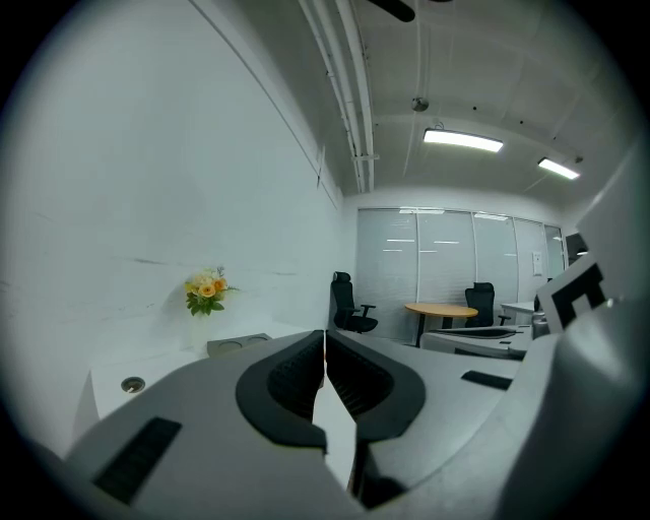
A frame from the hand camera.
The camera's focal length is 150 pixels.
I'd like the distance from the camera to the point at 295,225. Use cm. In camera coordinates, the point at 295,225 has a depth of 111.6 cm.
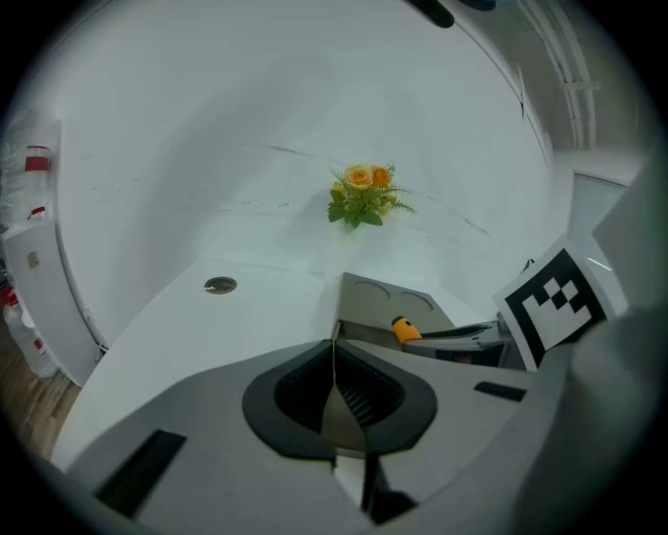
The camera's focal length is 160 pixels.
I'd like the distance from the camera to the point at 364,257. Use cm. In camera coordinates, the point at 364,257 has a depth of 46.8 cm.
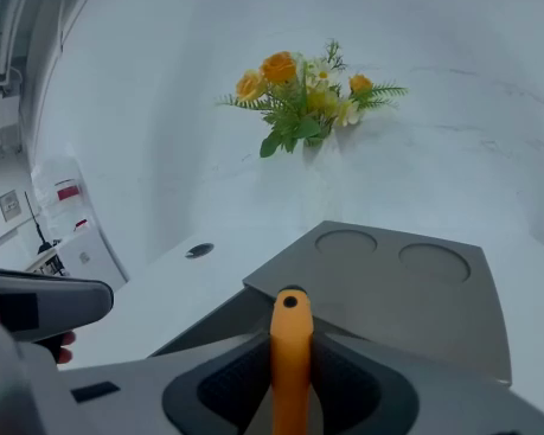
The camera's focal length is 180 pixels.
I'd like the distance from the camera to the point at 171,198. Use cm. In camera coordinates, the point at 171,198 has a depth of 51.9 cm.
